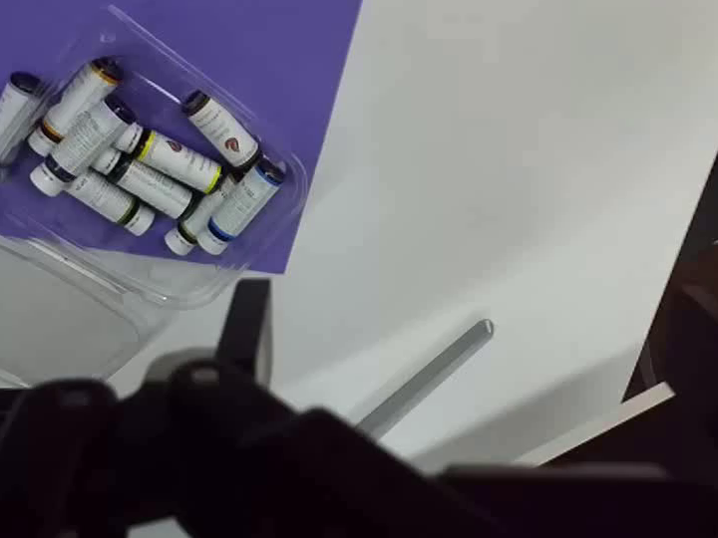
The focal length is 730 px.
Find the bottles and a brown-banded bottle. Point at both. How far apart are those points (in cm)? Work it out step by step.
Bottles: at (174, 161), depth ≈ 51.1 cm
Brown-banded bottle: at (221, 130), depth ≈ 50.5 cm
Difference in the image plane ≈ 4.1 cm
Depth difference = 51.1 - 50.5 = 0.6 cm
Distance = sqrt(difference in the image plane^2 + depth difference^2) = sqrt(4.1^2 + 0.6^2) = 4.1 cm
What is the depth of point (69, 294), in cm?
57.7
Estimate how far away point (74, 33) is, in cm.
48.0
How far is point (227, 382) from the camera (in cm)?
11.4
